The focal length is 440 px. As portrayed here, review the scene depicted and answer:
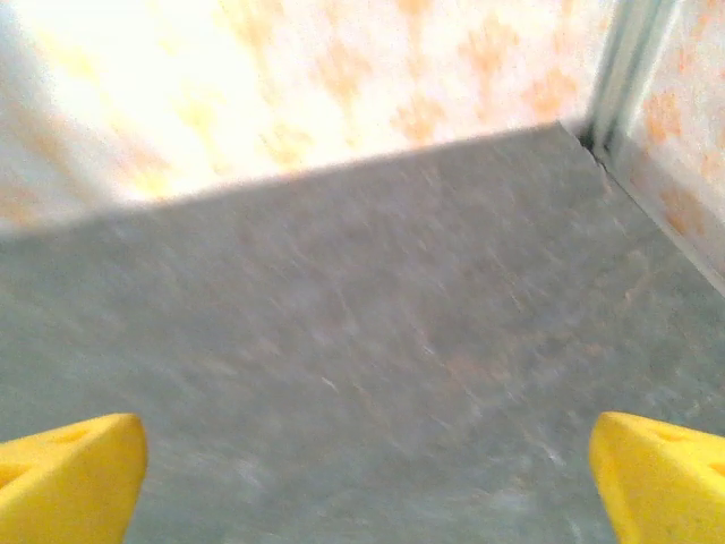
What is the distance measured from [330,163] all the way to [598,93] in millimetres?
297

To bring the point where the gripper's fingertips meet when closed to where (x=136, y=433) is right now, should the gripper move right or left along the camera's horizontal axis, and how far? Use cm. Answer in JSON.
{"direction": "left", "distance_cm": 4.8}

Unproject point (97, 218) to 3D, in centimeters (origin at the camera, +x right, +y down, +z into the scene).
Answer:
(-28.4, -5.3, 46.3)

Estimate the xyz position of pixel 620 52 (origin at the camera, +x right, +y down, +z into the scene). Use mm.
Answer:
(247, -211, 428)

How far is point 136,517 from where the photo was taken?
26.6 cm

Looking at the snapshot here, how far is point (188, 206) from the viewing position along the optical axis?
46.0 cm

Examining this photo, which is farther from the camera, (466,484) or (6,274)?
(6,274)

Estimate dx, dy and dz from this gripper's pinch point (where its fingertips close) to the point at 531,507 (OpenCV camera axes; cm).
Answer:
(9.3, 10.0, 15.5)

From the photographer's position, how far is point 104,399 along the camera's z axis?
321mm

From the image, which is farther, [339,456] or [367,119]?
[367,119]

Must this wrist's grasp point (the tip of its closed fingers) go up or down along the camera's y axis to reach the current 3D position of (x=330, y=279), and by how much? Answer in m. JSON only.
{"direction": "up", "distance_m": 0.026}

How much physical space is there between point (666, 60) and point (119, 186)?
1.789ft

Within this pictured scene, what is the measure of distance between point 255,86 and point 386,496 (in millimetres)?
355

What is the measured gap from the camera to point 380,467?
27.1 centimetres

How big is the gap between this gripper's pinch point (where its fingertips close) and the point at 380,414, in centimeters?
21.0

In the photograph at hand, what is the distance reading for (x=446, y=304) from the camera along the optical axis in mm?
346

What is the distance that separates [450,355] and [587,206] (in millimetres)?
203

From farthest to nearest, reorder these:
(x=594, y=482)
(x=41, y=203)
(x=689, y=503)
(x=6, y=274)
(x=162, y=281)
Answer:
(x=41, y=203)
(x=6, y=274)
(x=162, y=281)
(x=594, y=482)
(x=689, y=503)

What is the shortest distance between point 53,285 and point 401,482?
1.175ft

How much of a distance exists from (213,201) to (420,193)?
215 mm

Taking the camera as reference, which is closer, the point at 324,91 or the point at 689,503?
the point at 689,503

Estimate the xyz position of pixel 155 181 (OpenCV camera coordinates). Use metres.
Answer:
(-0.220, -0.090, 0.458)

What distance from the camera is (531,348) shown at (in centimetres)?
31.4

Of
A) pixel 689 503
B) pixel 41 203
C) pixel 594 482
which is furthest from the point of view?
pixel 41 203

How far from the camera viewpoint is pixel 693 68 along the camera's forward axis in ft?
1.243

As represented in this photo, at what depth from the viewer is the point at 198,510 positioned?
265 millimetres

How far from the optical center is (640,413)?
0.909 feet
